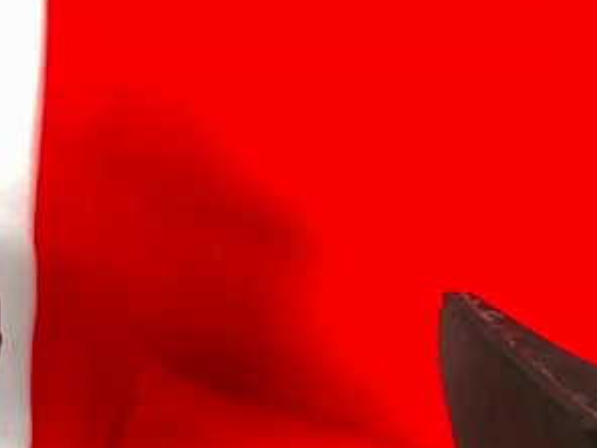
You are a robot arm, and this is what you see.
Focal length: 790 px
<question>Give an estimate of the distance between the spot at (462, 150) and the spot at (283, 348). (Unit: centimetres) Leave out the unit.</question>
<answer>7.6</answer>
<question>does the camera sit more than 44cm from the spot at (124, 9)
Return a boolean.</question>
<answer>False</answer>
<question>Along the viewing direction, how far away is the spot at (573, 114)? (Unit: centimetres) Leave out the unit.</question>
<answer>22.4</answer>
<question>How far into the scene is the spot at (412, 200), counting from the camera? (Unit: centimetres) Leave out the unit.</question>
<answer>22.6</answer>
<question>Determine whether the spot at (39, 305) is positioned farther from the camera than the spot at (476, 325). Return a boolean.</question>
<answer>True</answer>
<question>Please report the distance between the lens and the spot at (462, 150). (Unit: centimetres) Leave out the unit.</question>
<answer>22.3</answer>
